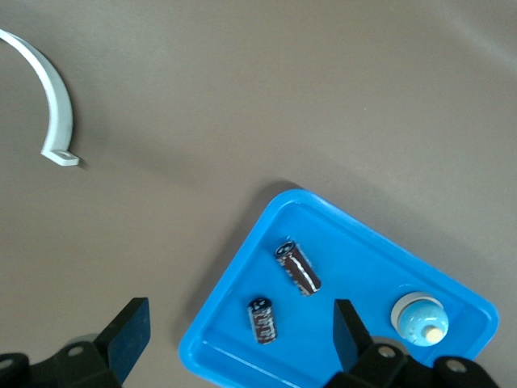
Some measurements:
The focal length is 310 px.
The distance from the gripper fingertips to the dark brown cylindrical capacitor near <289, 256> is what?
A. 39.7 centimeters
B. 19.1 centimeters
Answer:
B
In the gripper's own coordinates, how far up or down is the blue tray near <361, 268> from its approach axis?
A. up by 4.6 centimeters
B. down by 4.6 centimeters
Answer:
B
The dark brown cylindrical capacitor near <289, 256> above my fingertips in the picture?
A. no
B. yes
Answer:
B
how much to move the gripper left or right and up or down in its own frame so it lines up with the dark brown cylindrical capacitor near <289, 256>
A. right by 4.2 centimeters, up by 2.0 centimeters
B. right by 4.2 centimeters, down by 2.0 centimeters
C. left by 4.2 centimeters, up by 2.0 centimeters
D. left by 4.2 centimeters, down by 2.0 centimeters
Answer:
B
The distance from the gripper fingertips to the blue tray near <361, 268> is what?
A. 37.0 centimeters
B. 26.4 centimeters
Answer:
B
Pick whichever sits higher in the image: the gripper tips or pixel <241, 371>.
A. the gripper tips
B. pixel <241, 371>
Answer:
A
